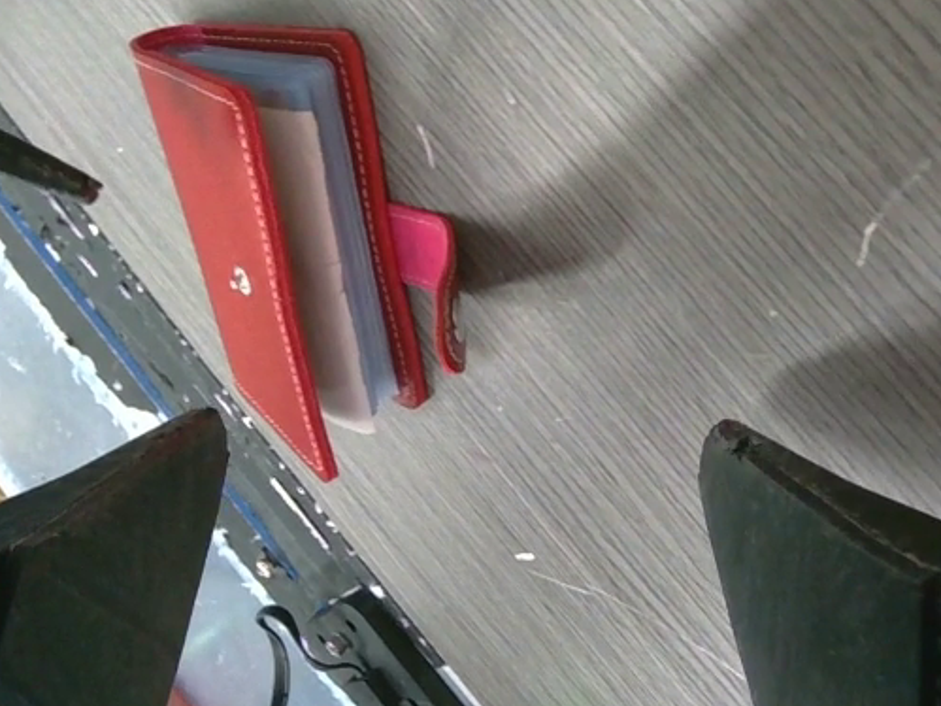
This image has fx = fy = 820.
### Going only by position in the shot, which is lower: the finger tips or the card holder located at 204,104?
the finger tips

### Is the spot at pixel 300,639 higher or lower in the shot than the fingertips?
lower

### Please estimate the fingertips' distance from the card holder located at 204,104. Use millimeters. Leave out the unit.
93

